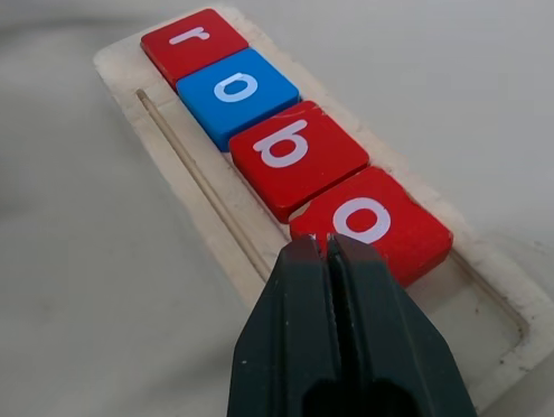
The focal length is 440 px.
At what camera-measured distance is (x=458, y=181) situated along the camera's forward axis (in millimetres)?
128

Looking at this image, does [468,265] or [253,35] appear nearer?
[468,265]

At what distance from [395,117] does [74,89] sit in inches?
4.66

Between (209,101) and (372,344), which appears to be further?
(209,101)

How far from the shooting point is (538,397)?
0.306 ft

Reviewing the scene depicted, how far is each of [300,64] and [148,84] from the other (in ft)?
0.185

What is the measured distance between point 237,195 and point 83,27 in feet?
0.391

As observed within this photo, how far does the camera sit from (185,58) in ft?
0.508

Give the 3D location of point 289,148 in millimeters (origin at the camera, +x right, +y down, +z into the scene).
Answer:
(4, -17, 126)

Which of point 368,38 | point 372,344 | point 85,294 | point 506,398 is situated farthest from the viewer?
point 368,38

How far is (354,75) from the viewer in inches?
6.19

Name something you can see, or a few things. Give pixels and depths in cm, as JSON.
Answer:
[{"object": "wooden tray", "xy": [200, 204], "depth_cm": 12.9}]

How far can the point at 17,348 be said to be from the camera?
0.110m

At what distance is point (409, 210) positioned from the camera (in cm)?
11.0

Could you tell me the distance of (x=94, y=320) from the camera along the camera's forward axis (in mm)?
113

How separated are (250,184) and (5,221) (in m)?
0.076

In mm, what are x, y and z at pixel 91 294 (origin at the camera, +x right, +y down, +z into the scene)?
(-50, 23, 118)

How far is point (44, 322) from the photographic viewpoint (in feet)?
0.374
